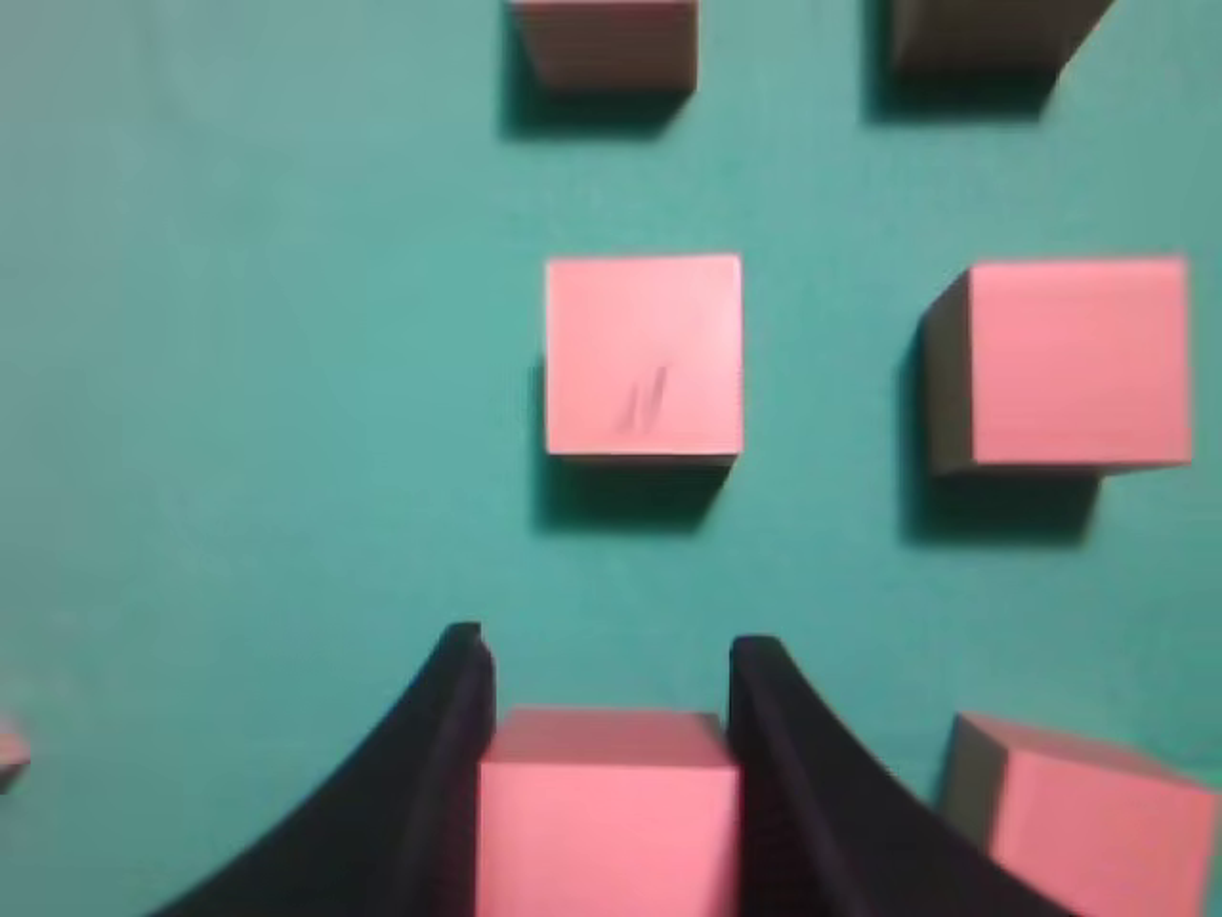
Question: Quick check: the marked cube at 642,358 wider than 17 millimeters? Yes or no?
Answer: Yes

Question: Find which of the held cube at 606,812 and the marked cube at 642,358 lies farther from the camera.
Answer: marked cube

